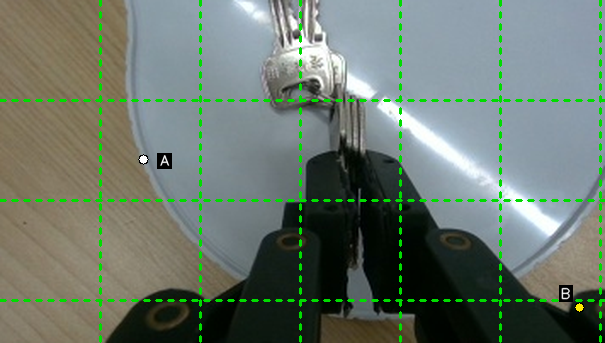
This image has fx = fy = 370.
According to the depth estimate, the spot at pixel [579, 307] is 0.054 m from the camera.
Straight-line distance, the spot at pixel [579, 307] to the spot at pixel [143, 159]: 0.128 m.
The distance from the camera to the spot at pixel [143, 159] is 0.133 m.
